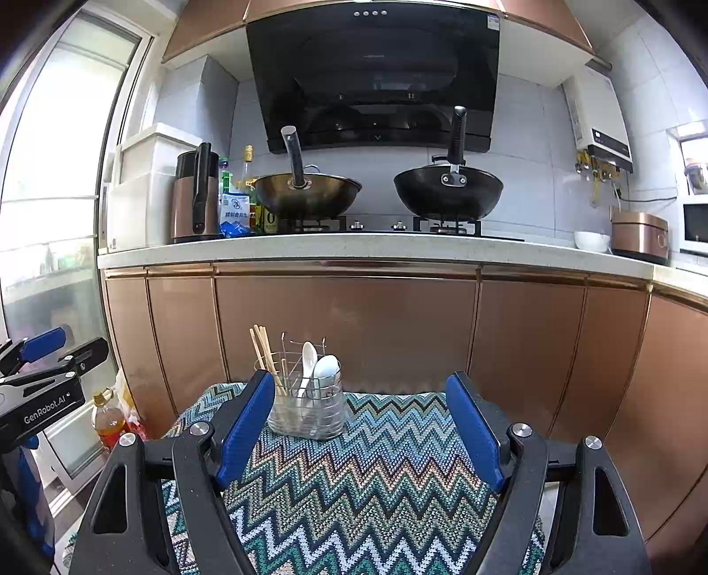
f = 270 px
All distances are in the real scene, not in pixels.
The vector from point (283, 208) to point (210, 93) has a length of 72.2 cm.
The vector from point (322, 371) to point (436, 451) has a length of 23.0 cm.
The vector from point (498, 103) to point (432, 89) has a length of 50.8 cm.
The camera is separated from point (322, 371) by 41.2 cm.
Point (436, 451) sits 38.5 cm from the camera.
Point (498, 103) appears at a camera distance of 85.7 cm.
